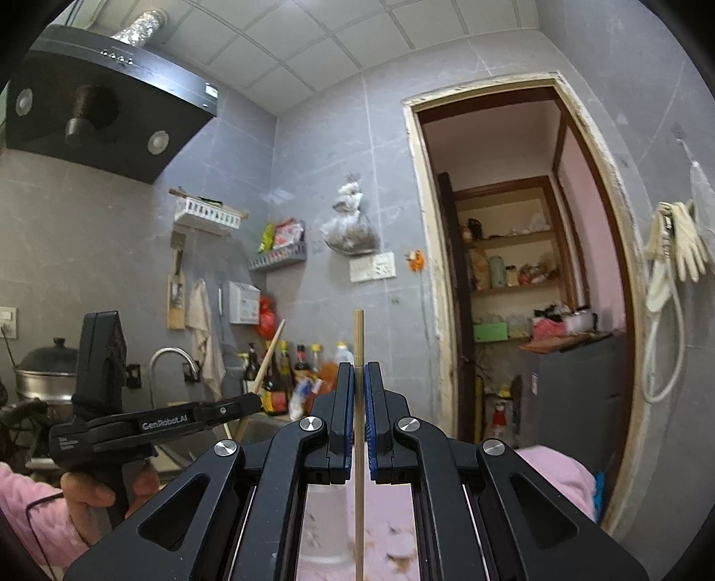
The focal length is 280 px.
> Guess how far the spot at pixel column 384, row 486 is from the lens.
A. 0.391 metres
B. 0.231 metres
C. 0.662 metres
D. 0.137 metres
A.
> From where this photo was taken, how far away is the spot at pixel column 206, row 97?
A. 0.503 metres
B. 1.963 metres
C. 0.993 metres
A.
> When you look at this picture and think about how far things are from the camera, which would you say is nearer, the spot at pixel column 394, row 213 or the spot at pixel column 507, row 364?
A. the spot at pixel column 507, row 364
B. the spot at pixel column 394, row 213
B.
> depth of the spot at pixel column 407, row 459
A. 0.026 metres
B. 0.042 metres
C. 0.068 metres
C.
